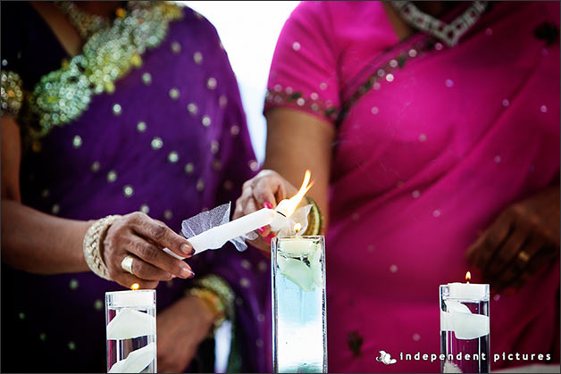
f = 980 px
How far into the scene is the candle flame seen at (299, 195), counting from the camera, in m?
Its depth is about 1.031 m.

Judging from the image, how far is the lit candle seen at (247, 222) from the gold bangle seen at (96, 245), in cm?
Estimated: 29.9 cm.

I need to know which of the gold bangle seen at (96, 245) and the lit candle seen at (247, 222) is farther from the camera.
I think the gold bangle.

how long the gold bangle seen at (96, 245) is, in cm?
Maybe 7.0 cm.

